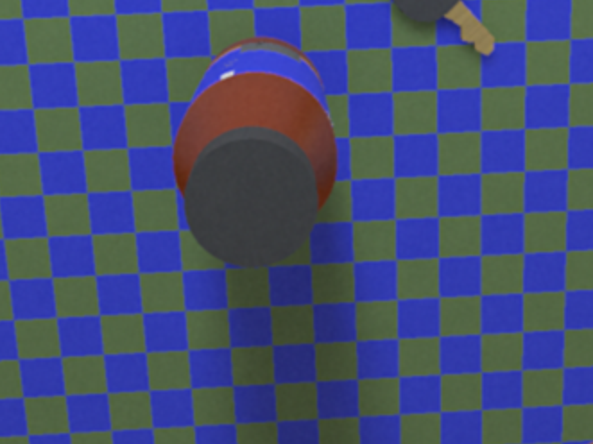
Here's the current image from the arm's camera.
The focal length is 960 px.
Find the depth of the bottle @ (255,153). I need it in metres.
0.211
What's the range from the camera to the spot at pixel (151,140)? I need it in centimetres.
33.6
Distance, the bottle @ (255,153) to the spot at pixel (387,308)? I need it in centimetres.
16.0
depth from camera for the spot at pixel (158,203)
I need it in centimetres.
34.4
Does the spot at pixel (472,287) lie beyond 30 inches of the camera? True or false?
False.
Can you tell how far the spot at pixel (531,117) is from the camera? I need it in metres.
0.336
